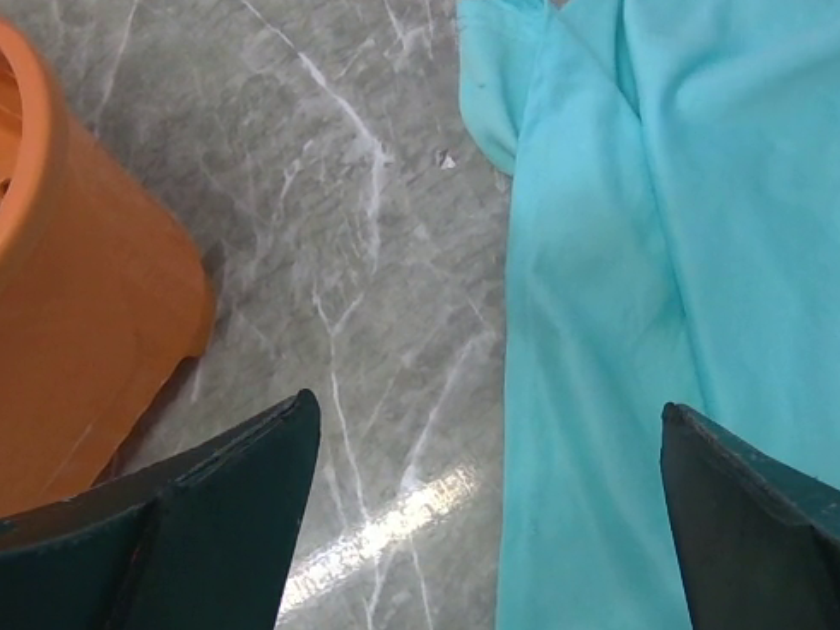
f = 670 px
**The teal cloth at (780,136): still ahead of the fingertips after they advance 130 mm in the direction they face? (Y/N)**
Y

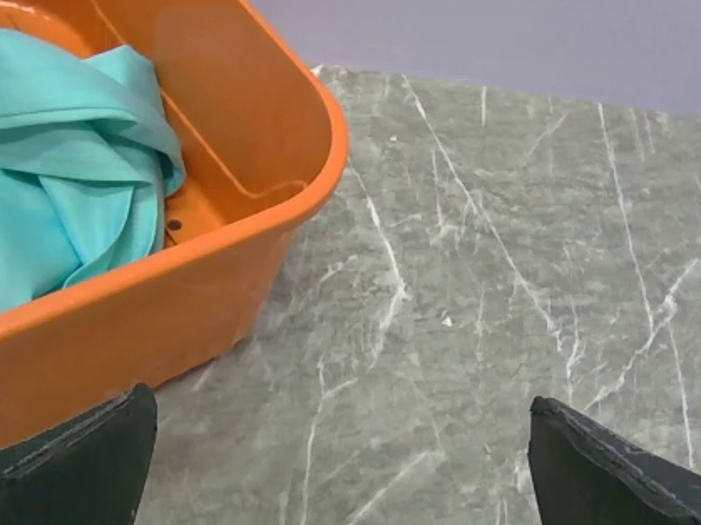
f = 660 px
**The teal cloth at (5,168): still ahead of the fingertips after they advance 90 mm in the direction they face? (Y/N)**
Y

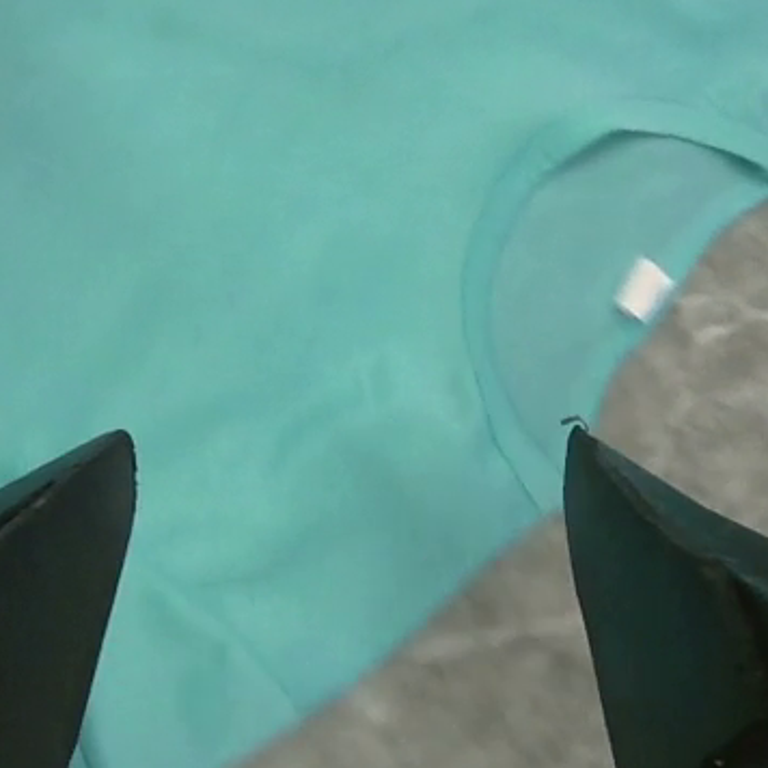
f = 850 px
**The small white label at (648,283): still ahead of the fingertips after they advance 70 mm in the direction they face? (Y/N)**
Y

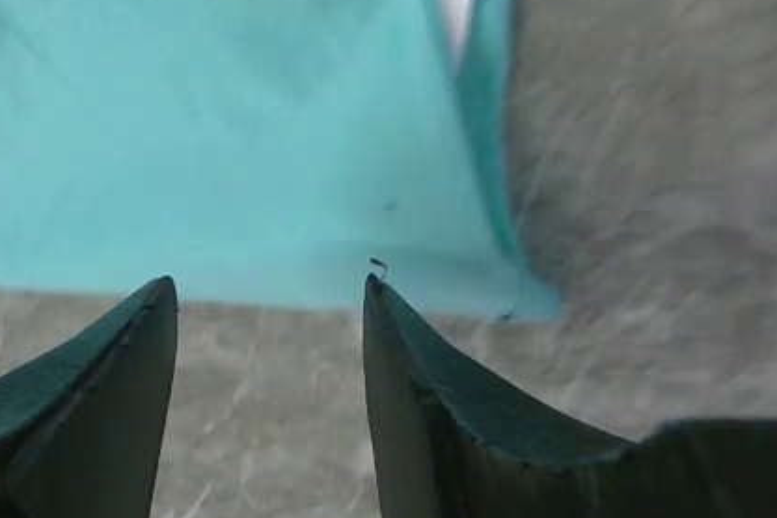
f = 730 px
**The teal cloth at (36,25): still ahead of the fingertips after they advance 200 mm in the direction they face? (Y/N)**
N

